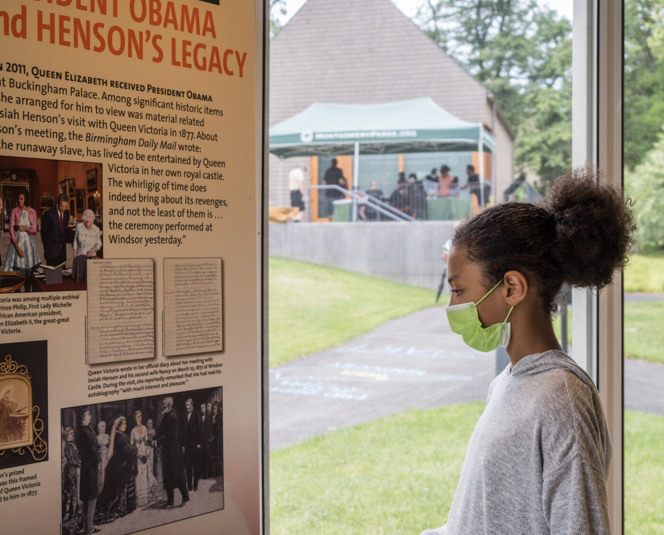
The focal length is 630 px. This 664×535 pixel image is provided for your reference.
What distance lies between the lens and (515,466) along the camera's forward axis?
1081 millimetres

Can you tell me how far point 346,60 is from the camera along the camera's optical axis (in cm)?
322

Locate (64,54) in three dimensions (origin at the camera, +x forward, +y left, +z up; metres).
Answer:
(1.37, 0.58, 0.46)

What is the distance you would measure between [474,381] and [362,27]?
1.85 m

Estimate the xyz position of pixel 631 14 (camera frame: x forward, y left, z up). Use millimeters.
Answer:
(2317, -1064, 901)

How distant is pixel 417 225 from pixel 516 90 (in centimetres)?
78

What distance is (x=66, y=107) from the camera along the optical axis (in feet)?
4.49

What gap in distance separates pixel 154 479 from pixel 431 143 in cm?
225

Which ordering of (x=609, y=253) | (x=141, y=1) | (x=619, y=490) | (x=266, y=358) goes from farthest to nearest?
1. (x=619, y=490)
2. (x=266, y=358)
3. (x=141, y=1)
4. (x=609, y=253)

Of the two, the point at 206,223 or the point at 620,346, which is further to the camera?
the point at 620,346

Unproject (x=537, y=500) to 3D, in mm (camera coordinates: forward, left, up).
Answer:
(1048, -340, -385)

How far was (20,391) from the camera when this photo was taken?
1286mm

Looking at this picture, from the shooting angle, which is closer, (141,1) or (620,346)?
(141,1)

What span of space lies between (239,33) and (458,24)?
4.85 ft

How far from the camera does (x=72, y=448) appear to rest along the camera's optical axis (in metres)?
1.36

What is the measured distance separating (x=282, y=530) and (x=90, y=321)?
1.82m

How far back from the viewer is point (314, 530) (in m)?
2.87

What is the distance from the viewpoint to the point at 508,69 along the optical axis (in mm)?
2792

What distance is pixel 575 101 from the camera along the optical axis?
2.29 metres

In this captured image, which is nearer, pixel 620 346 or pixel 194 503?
pixel 194 503

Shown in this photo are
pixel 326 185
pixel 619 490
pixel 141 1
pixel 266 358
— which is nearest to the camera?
pixel 141 1

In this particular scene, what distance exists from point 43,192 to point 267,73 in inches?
30.7

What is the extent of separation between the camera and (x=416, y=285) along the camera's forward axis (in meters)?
3.27
